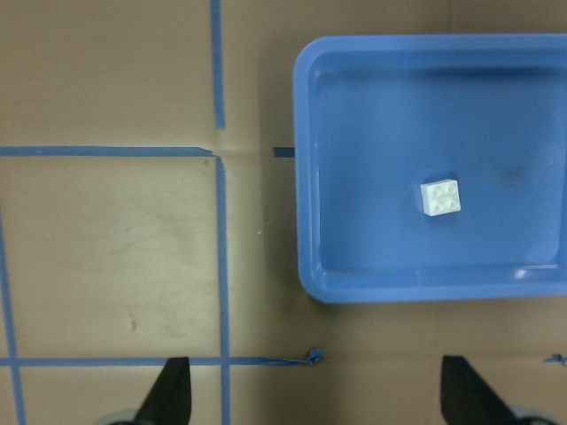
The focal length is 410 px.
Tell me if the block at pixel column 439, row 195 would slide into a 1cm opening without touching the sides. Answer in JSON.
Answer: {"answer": false}
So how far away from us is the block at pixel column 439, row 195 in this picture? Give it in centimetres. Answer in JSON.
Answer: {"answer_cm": 42.6}
